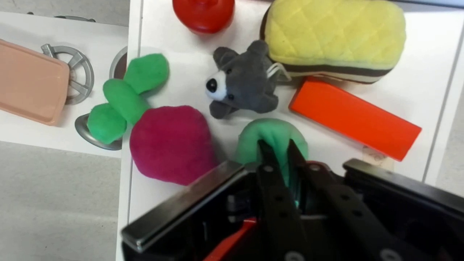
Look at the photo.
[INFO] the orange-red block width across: 0.029 m
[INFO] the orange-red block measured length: 0.092 m
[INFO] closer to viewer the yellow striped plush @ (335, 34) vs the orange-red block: the yellow striped plush
